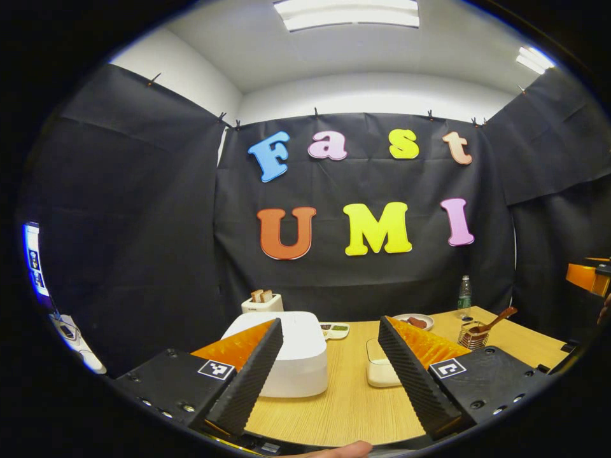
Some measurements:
Q1. How far is pixel <181, 195> from pixel <468, 195>?
A. 3014 millimetres B. 1483 millimetres
A1. B

Q2. Let me know the depth of pixel <468, 195>.
A. 543 millimetres B. 813 millimetres C. 1219 millimetres
A2. B

Q3. Taking depth into account, what's the distance between pixel <265, 144> and pixel <313, 372>?
A. 1249 millimetres B. 783 millimetres
A3. A

Q4. What's the additional depth of pixel <181, 195> compared with pixel <313, 372>?
A. 591 millimetres B. 288 millimetres C. 1211 millimetres
A4. A

Q5. What is the distance between the camera and pixel <186, 238>?
A. 1254 millimetres B. 881 millimetres
A5. B

Q6. Find out if pixel <265, 144> is farther than 600 millimetres from the camera
A. Yes B. No
A6. A

